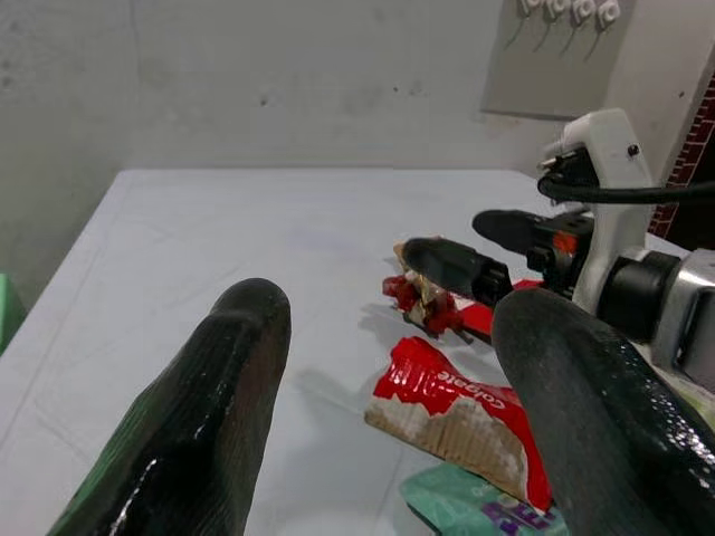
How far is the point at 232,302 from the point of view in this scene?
0.280ft

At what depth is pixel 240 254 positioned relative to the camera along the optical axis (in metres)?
0.466

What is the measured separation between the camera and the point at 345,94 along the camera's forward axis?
0.843 metres

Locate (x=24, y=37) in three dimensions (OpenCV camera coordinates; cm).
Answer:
(-48.7, -33.2, 64.4)

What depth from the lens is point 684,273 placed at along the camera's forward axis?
0.200 meters

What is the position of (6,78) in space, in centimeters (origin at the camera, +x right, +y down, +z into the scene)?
(-52.4, -27.9, 65.9)

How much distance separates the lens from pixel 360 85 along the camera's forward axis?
843 mm

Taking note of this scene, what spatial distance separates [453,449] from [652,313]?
122mm

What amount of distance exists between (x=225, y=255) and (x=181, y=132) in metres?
0.444

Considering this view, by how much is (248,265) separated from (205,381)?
394mm

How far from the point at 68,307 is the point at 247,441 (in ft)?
1.165

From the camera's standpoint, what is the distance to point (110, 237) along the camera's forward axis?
484 mm

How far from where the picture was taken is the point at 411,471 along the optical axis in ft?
0.787

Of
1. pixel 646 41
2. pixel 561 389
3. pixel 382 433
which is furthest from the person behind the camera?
pixel 646 41

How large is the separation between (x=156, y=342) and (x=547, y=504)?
0.877 feet

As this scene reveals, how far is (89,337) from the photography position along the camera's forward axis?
0.321 m

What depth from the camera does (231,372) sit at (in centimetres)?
6.5

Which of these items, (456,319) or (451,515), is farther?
(456,319)

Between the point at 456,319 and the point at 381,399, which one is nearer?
the point at 381,399

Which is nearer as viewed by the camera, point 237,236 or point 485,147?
point 237,236

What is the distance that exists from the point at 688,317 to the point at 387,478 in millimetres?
162

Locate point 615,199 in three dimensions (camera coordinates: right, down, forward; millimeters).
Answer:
(109, -30, 194)

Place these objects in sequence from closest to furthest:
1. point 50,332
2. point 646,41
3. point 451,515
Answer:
point 451,515
point 50,332
point 646,41
